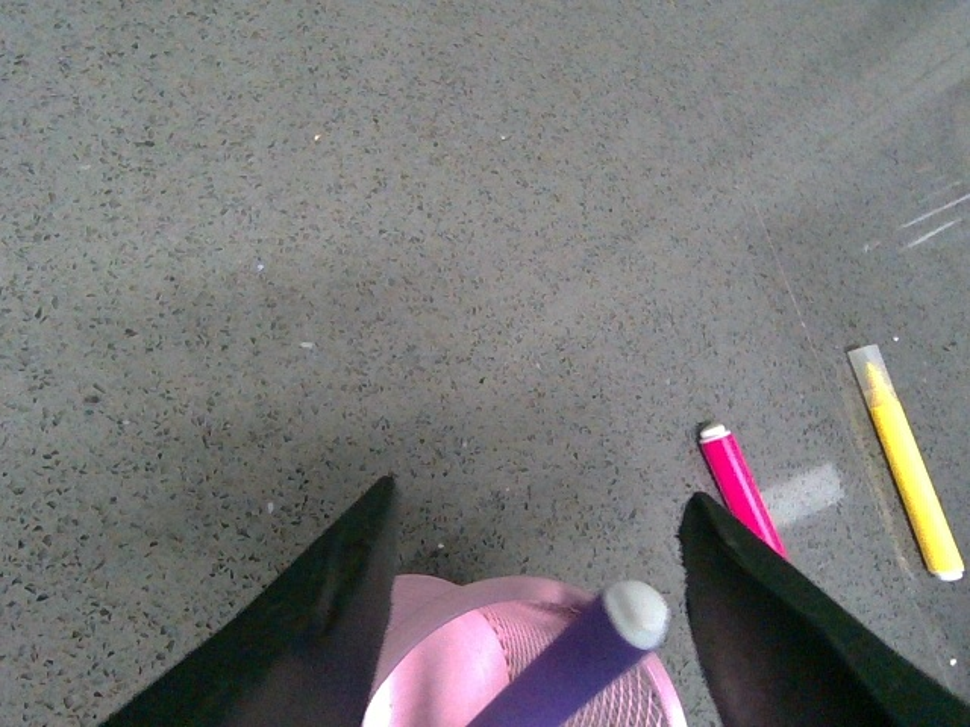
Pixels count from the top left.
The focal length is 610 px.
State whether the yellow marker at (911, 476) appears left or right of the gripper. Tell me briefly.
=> My answer: right.
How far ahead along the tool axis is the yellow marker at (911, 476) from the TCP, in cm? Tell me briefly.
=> Still 16.8cm.
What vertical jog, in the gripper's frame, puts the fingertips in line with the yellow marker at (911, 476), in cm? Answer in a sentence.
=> The gripper should go 13.6cm down.
